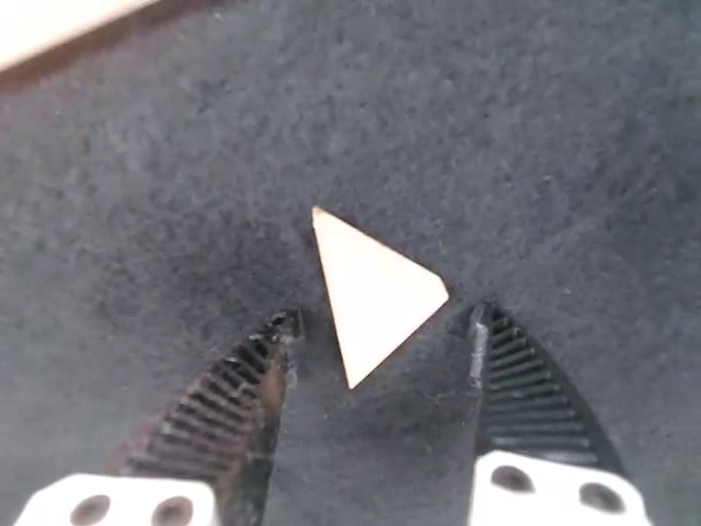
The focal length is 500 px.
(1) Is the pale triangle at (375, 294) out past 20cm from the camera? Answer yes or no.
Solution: No.
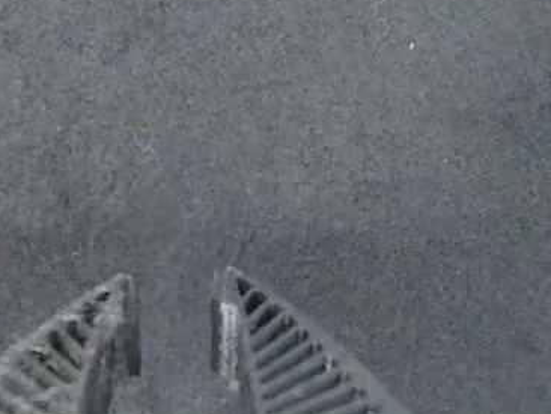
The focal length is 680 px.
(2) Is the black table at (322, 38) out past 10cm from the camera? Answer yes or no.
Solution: Yes.
